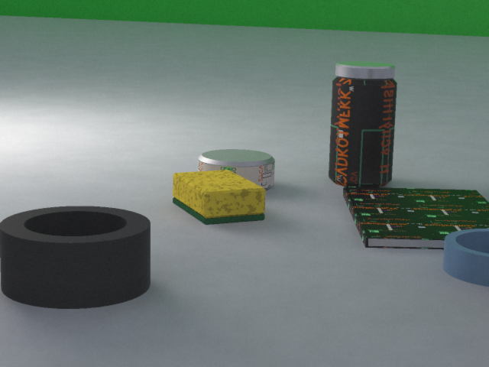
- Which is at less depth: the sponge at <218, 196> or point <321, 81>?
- Comparing the sponge at <218, 196> and point <321, 81>, the smaller distance from the camera belongs to the sponge at <218, 196>.
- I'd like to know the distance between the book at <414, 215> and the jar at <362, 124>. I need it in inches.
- The actual distance between the book at <414, 215> and the jar at <362, 124> is close to 6.7 inches.
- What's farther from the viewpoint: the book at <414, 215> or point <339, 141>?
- Between the book at <414, 215> and point <339, 141>, the more distant from the lens is point <339, 141>.
